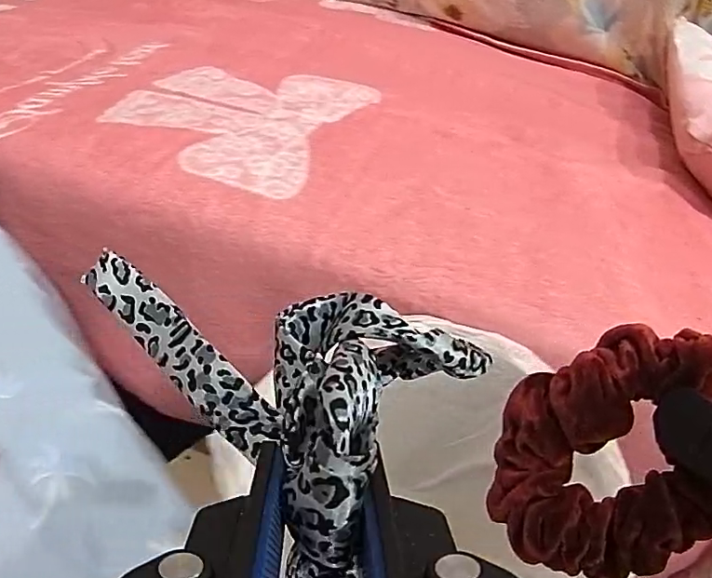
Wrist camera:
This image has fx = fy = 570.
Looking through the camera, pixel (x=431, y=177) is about 51.2 cm away.
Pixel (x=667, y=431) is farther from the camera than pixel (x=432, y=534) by 5.4 cm.
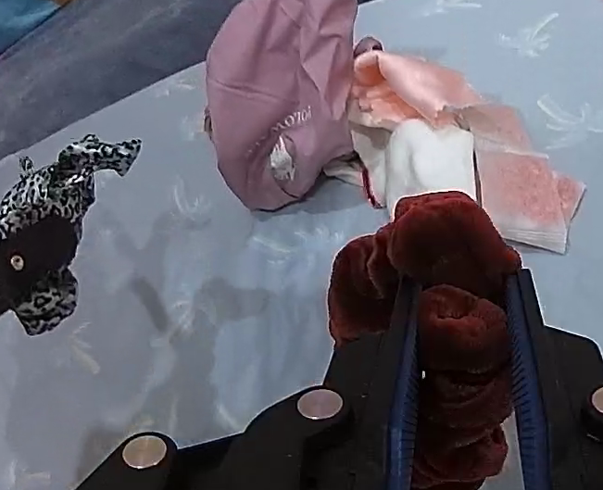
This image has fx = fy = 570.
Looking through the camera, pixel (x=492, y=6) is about 38.2 cm away.
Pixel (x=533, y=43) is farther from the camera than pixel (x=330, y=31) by 7.2 cm.
